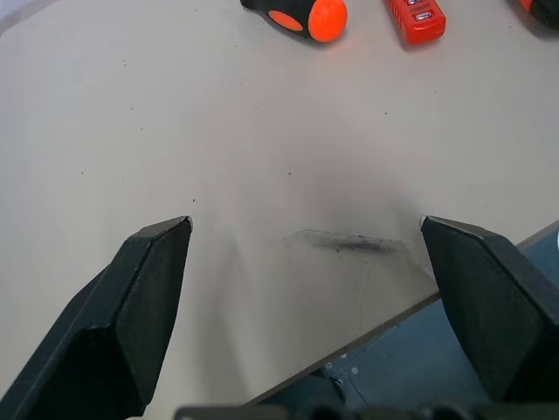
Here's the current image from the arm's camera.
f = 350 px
**Question:** In terms of distance from the camera, does point x=163, y=227 exceed point x=94, y=294? Write 1 for yes and 0 for no.
**Answer:** 1

**Question:** i need the depth for point x=409, y=43
Round it.
**Answer:** Estimated at 0.15 meters.

**Question:** Does point x=422, y=302 fall at a range of less than 0.25 meters from the camera? Write 1 for yes and 0 for no.
**Answer:** 1

**Question:** Work out how far point x=163, y=227 is from point x=311, y=192. Round it.
**Answer:** I get 0.07 meters.

